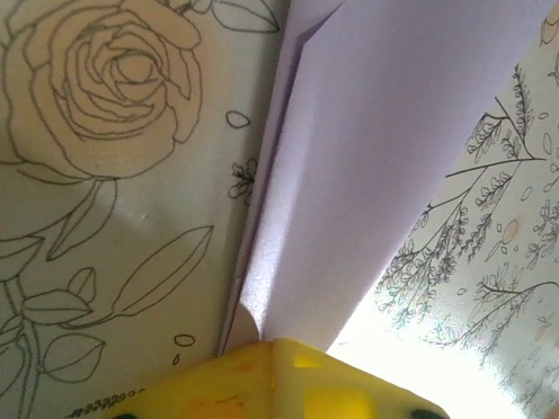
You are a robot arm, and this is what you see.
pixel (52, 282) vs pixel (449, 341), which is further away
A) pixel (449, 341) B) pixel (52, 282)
A) pixel (449, 341)
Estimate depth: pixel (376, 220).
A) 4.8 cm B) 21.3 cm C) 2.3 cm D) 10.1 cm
D) 10.1 cm
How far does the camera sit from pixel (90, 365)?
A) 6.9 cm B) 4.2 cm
A) 6.9 cm
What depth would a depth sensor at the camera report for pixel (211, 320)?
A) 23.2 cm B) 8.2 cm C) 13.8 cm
B) 8.2 cm
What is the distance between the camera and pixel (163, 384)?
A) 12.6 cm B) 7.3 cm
B) 7.3 cm
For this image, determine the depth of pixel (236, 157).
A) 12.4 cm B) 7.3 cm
B) 7.3 cm
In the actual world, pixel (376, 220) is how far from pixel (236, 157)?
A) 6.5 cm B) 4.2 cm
B) 4.2 cm
